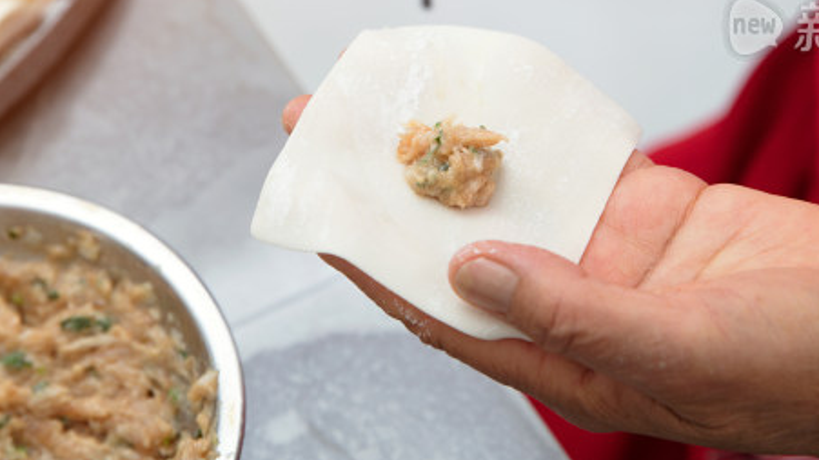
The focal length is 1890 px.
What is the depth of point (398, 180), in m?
0.492
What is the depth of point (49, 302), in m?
0.522
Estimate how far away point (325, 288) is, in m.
0.557
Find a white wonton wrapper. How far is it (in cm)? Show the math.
Pixel: (427, 90)
Endpoints: (260, 195), (638, 126)
Size in the image = sqrt((638 - 260)**2 + (195 - 126)**2) = 384 px
Physical size ~ 10.1 cm
Distance from the camera = focal length * physical size / size in the image = 1890 * 10.1 / 384 = 49.7 cm
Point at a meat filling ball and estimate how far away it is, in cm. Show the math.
Pixel: (451, 162)
Endpoints: (400, 144), (494, 177)
Size in the image = sqrt((494 - 400)**2 + (177 - 144)**2) = 100 px
Physical size ~ 2.6 cm
Distance from the camera = focal length * physical size / size in the image = 1890 * 2.6 / 100 = 49.1 cm
